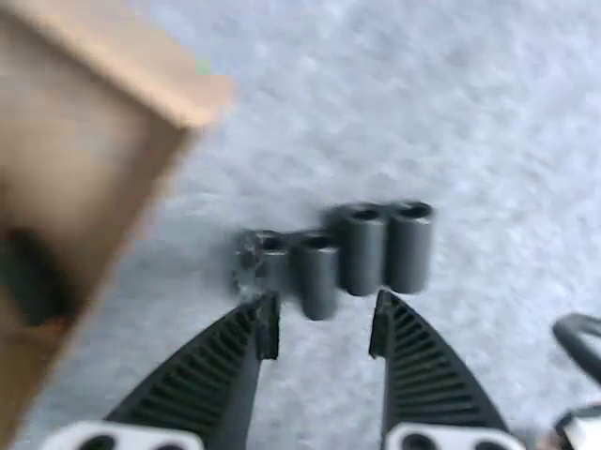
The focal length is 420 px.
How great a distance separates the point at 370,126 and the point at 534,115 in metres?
0.059

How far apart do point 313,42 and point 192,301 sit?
0.118 metres

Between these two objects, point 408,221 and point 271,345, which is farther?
point 408,221

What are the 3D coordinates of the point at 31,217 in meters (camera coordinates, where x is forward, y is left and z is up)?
(0.170, 0.113, 0.003)

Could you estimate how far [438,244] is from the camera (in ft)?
0.582

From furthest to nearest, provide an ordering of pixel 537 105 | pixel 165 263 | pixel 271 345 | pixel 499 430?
pixel 165 263
pixel 537 105
pixel 271 345
pixel 499 430

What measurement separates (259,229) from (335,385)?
0.092 meters

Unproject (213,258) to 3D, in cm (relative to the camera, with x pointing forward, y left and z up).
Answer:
(17.9, 4.2, -1.4)

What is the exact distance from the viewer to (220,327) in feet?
0.331

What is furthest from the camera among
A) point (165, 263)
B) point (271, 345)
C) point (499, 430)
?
point (165, 263)

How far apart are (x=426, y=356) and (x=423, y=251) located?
0.067 m

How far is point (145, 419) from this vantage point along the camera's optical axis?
0.076 meters

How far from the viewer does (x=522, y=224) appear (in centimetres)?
17.4

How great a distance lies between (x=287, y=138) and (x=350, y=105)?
26 millimetres

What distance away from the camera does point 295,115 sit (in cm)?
15.5

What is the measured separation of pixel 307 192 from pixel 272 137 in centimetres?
2.5

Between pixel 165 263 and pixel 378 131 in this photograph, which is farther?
pixel 165 263

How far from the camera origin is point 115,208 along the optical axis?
16.9cm

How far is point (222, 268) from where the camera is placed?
182 millimetres

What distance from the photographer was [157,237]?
0.575ft

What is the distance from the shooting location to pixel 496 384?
0.214m

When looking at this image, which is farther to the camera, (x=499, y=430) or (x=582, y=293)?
(x=582, y=293)

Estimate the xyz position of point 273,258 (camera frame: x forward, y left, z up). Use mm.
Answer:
(164, 15, -13)
